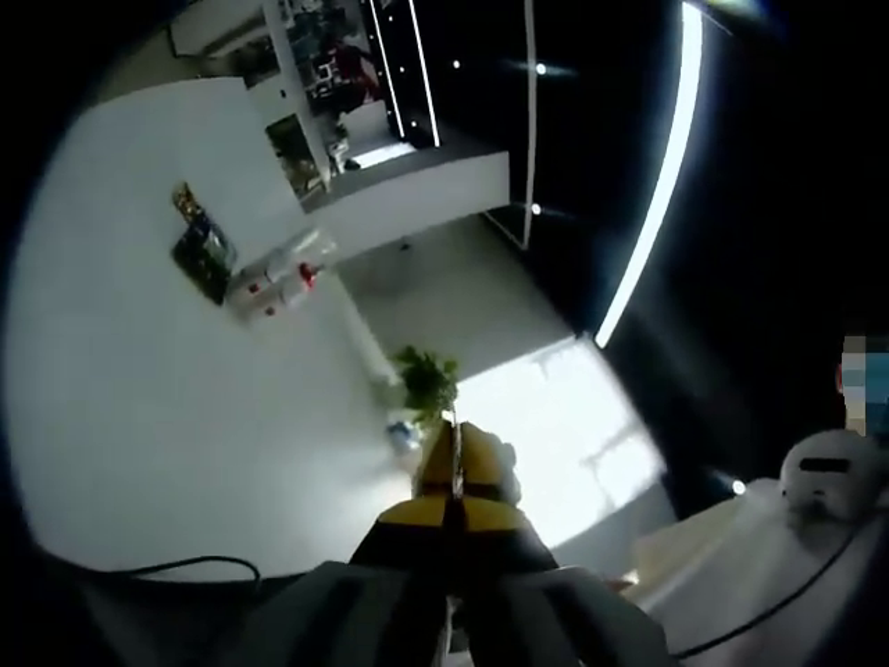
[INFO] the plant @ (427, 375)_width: 9.3 inches
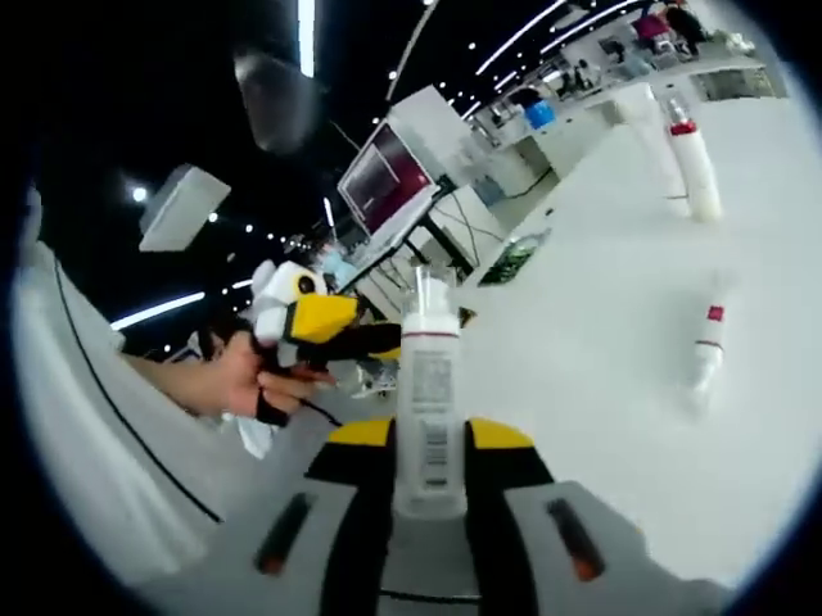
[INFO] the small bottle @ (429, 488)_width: 0.9 inches
